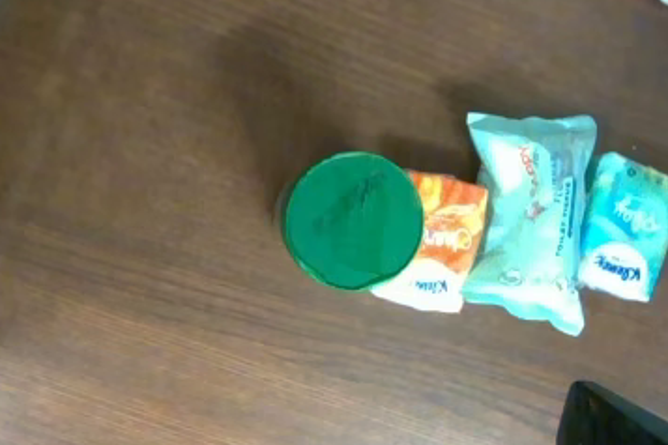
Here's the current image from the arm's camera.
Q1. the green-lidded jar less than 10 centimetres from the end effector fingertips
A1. no

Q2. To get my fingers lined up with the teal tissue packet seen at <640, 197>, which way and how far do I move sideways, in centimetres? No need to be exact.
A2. right by 21 centimetres

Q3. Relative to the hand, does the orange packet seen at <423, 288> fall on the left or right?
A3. right

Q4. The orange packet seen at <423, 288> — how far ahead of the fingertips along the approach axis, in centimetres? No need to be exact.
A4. 21 centimetres

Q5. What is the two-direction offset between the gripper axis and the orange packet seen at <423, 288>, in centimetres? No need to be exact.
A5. right by 9 centimetres and down by 12 centimetres

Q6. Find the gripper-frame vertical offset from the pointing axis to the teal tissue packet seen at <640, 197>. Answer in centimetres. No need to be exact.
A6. down by 7 centimetres

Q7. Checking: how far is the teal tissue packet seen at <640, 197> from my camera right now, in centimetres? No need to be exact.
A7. 34 centimetres

